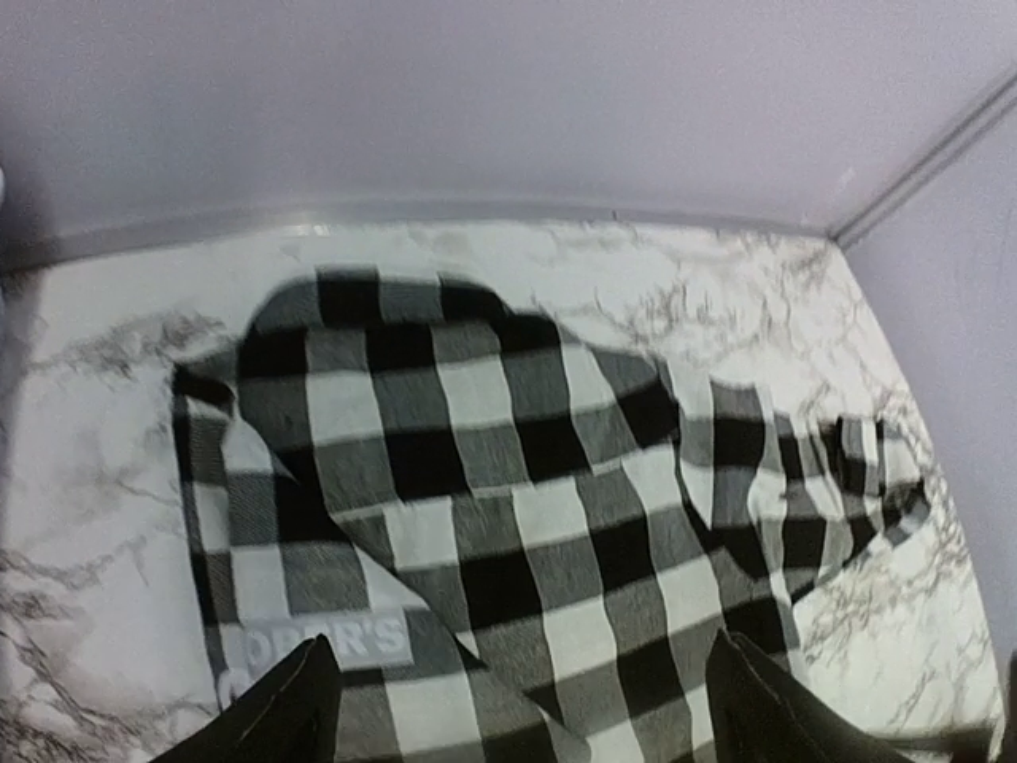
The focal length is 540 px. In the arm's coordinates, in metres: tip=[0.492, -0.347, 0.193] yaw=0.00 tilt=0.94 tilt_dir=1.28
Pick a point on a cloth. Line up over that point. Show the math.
Cloth: pixel (520, 517)
Going straight down, the gripper lands at: (405, 648)
Gap right in the image ≈ 0.064 m
Gap up in the image ≈ 0.072 m
Image right, in the arm's axes = (cos(yaw), sin(yaw)) = (cos(0.00), sin(0.00)) = (1.000, 0.000)
Image up, in the arm's axes = (-sin(yaw), cos(yaw)) = (0.000, 1.000)
Move = gap right × image right + gap up × image up = 0.064 × (1.000, 0.000) + 0.072 × (0.000, 1.000) = (0.064, 0.072) m
Goal = tip + move = (0.492, -0.347) + (0.064, 0.072) = (0.556, -0.275) m
Distance to move = √(0.064² + 0.072²) = 0.096 m
Lined up before moving (within 0.02 m)? 0.096 ≥ 0.02, so no
